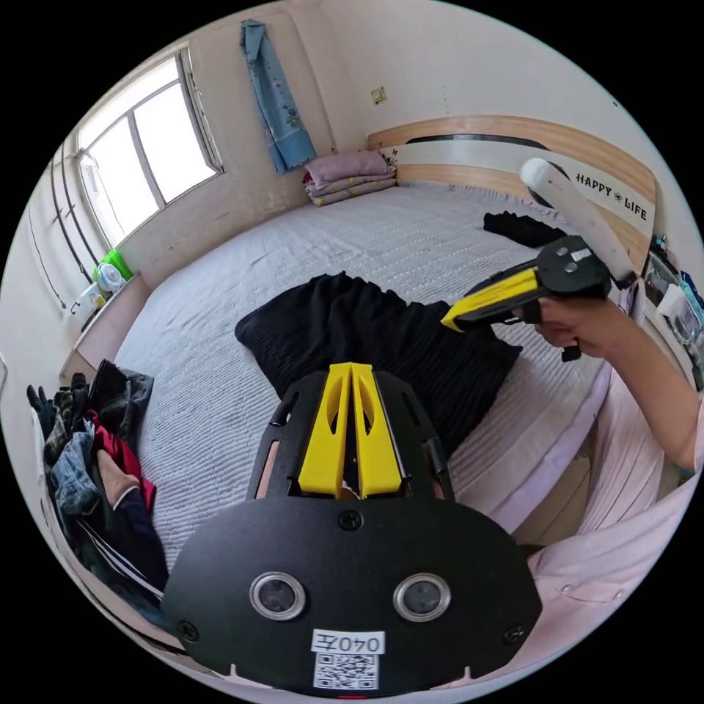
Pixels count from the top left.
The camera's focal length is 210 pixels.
Which is farther away in this picture, the spot at 251,434 or the spot at 298,432?
spot at 251,434
Need depth of the spot at 235,240 from the camera. Report lengths in centimetres. Leave out the unit.
123.0
the spot at 362,260 further from lens than the spot at 502,346
Yes.
What distance is the spot at 207,318 from the camera at in centimetres? Leave out the unit.
51.6
